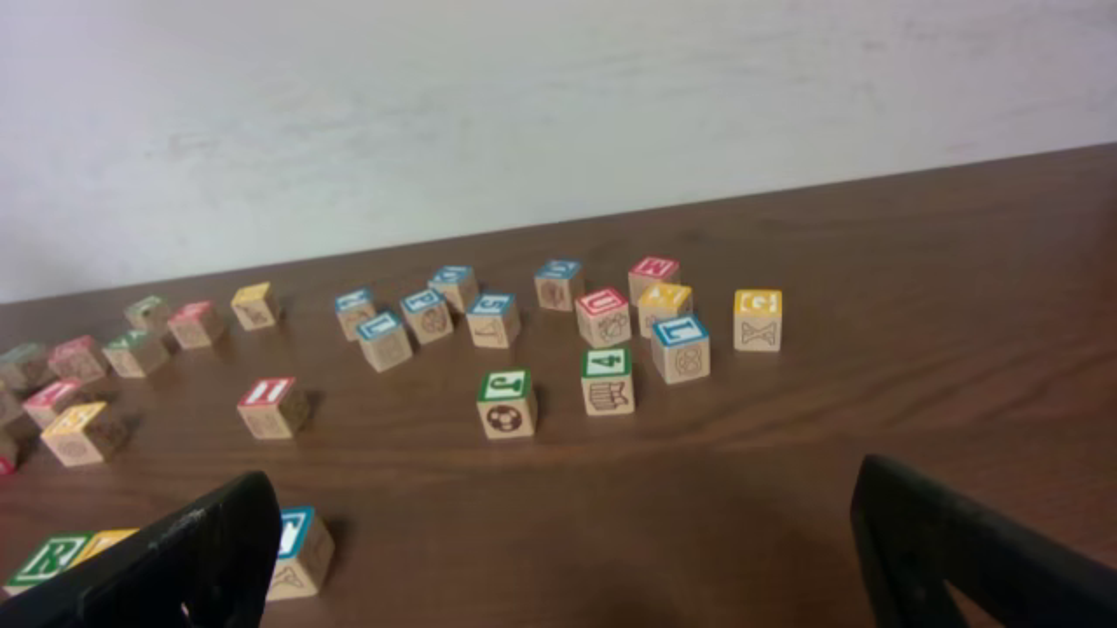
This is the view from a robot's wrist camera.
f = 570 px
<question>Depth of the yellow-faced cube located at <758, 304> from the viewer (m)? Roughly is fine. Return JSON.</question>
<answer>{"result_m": 0.38}</answer>
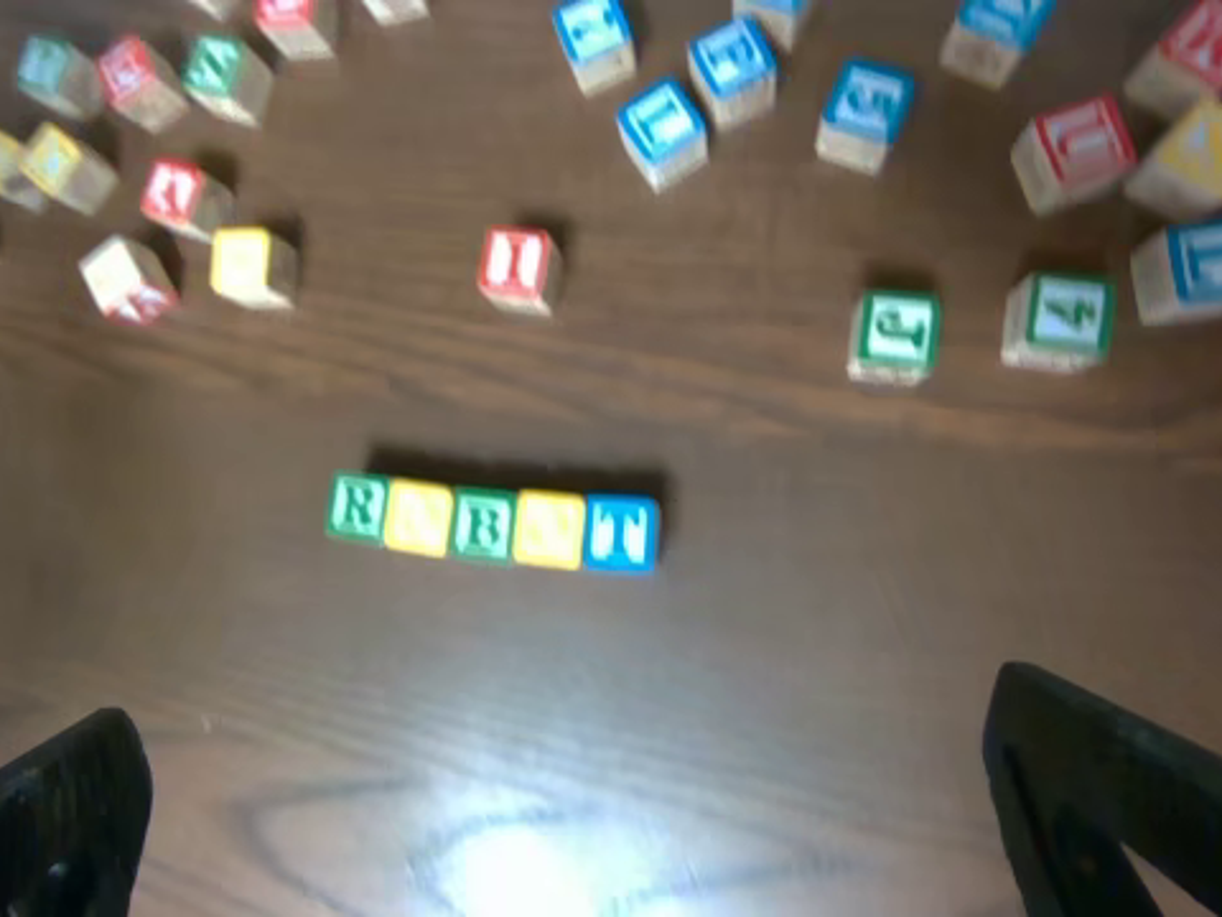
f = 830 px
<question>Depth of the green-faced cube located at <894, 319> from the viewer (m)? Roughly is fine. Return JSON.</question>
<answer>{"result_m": 0.34}</answer>
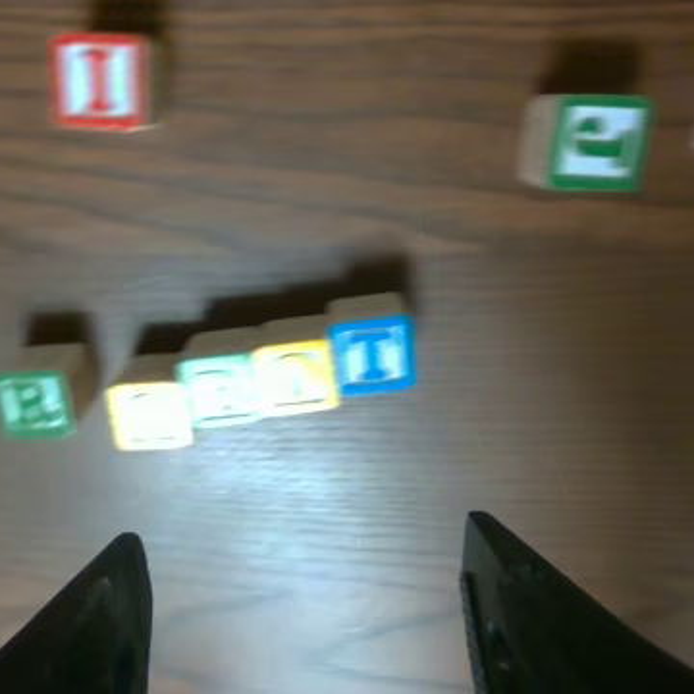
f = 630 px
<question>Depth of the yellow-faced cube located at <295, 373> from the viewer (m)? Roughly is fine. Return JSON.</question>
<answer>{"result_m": 0.24}</answer>
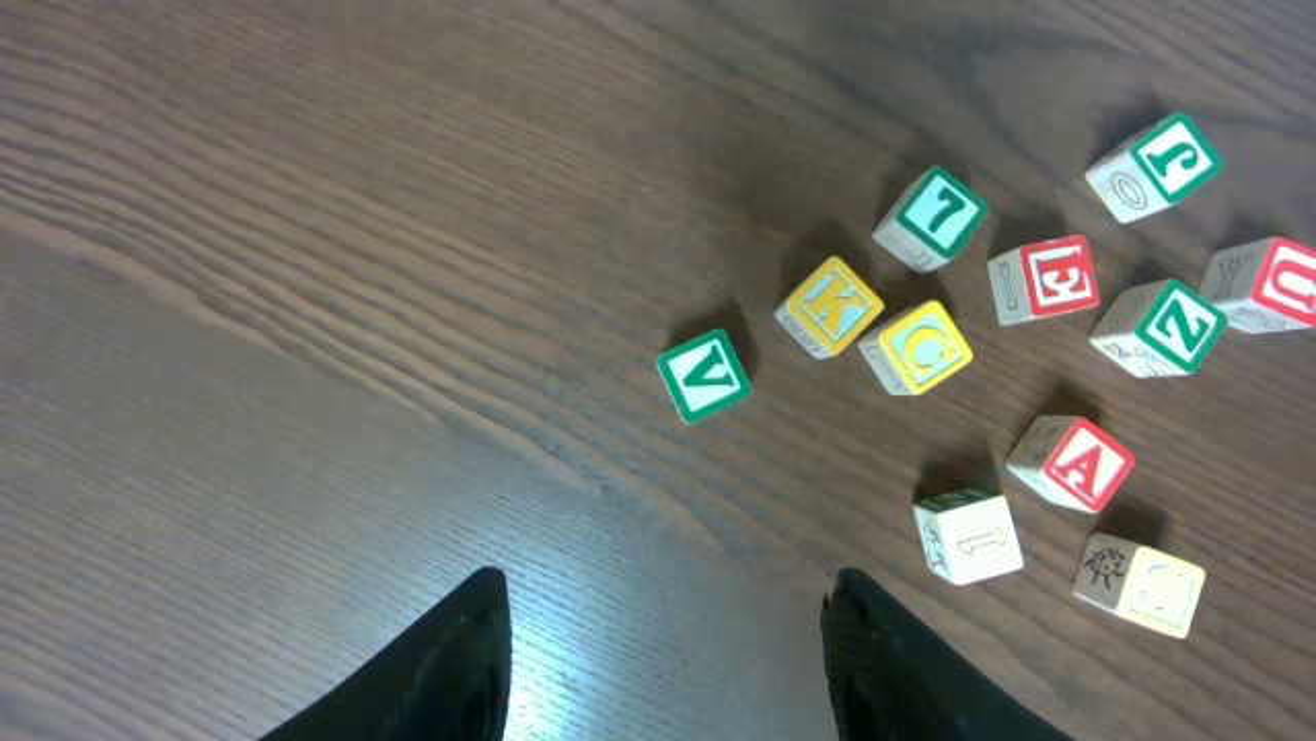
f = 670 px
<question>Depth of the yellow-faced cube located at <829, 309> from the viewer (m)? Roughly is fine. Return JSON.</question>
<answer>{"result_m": 0.27}</answer>
